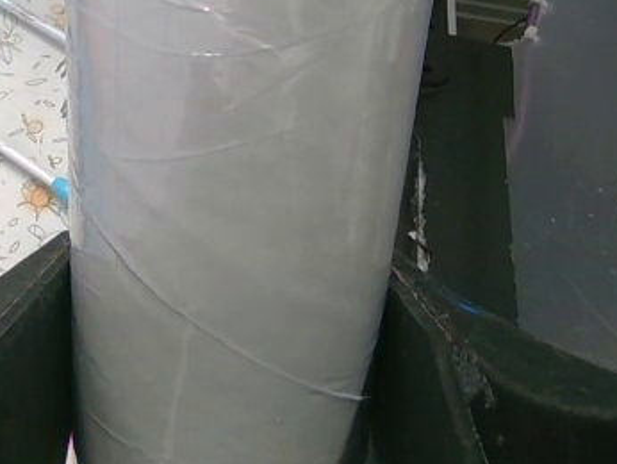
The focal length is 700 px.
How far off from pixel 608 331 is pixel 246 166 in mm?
372

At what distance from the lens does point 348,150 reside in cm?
9.4

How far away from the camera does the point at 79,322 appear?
0.373 feet

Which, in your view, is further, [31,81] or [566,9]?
[566,9]

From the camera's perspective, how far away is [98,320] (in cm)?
10.7

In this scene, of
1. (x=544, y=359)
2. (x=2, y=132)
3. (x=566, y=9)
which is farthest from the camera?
(x=566, y=9)

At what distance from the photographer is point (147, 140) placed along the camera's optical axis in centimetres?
9.1

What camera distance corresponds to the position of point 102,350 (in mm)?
107

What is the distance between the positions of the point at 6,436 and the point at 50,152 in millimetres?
338

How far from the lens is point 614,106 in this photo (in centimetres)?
49.3

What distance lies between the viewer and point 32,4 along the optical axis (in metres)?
0.45

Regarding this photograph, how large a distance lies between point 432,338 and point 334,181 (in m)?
0.02

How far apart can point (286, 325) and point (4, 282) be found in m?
0.05

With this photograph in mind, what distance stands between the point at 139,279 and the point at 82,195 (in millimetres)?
17

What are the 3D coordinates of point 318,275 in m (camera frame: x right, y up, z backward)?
(0.001, -0.006, -0.099)

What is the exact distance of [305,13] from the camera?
0.275 ft

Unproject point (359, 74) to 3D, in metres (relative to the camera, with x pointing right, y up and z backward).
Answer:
(0.006, 0.020, -0.090)

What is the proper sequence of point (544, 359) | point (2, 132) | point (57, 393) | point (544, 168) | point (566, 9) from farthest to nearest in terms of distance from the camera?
point (566, 9)
point (544, 168)
point (2, 132)
point (57, 393)
point (544, 359)

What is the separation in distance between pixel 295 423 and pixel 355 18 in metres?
0.06

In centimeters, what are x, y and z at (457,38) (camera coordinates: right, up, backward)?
(10.4, 13.7, -49.6)

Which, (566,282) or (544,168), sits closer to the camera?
(566,282)

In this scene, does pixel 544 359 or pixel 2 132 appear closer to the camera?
pixel 544 359

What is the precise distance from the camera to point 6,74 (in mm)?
417
